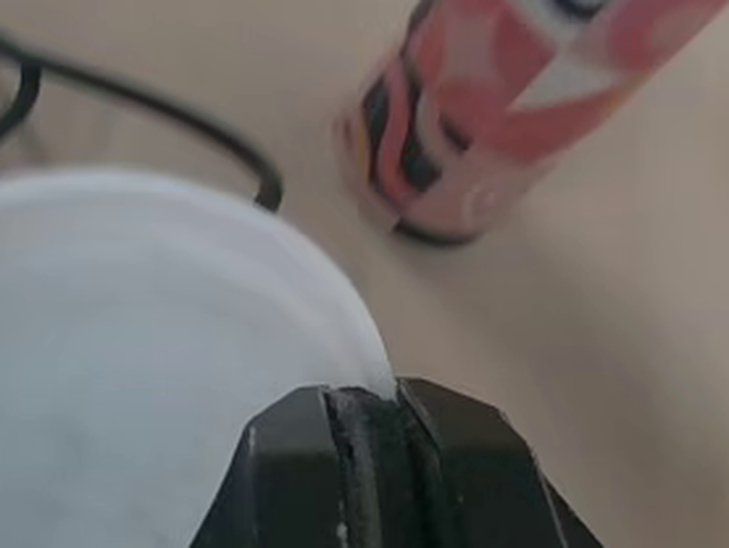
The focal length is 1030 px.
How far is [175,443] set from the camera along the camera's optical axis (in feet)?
0.344

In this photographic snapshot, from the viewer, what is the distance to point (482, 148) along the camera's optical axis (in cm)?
32.5

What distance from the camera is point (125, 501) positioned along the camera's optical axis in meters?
0.102

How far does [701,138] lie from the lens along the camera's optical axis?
490 mm

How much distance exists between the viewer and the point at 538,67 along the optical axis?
301 mm

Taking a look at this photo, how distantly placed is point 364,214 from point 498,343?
64mm

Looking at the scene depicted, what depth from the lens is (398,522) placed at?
71 mm

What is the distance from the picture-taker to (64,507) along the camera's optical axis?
10.1 cm

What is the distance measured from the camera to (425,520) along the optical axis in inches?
2.81

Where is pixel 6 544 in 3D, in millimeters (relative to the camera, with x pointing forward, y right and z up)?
(98, -35, -26)

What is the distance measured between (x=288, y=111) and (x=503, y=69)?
0.091 metres

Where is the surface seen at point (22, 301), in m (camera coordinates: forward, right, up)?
(0.104, -0.035, -0.003)

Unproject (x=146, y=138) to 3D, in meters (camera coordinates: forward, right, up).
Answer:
(0.326, -0.070, 0.043)

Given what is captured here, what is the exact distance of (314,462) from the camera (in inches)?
2.85

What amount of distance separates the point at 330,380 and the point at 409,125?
23.4 cm
